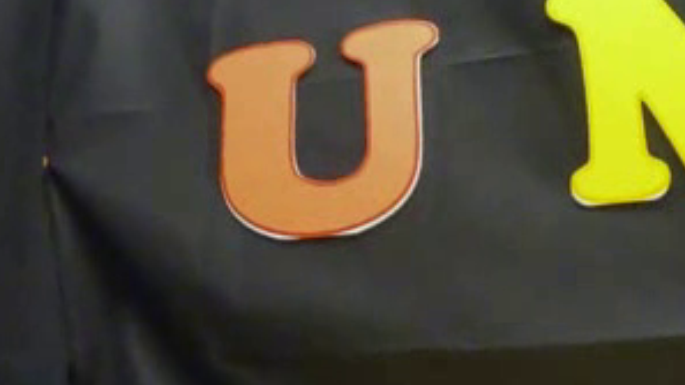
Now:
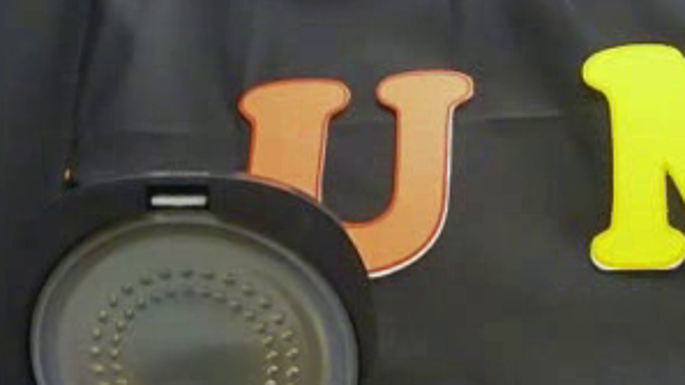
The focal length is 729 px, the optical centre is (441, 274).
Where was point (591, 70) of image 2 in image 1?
[555, 5]
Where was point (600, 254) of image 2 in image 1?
[582, 191]
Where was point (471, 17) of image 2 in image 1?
out of view
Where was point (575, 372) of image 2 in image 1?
[567, 315]
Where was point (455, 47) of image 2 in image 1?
out of view
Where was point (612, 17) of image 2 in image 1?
out of view
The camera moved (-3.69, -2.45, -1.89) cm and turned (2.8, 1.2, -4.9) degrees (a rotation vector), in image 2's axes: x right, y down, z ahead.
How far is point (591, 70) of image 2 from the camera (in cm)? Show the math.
Same point in image 1: (555, 5)
Lens distortion: too large to triangulate
Depth: about 82.0 cm
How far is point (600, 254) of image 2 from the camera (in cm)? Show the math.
Same point in image 1: (582, 191)
Lens distortion: too large to triangulate
Depth: about 82.0 cm
